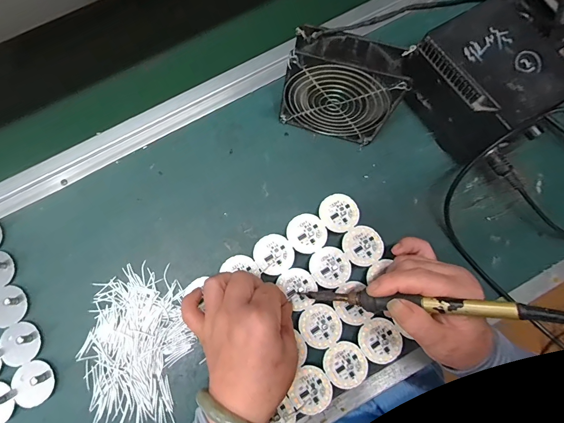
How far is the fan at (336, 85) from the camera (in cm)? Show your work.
Edges: (289, 59), (409, 88)
True span ≈ 13.7 cm
Apparent span = √((409 − 289)² + (88 − 59)²) = 123 px
Focal length ≈ 330 px
Distance = focal length × true span / apparent span = 330 × 13.7 / 123 = 36.8 cm
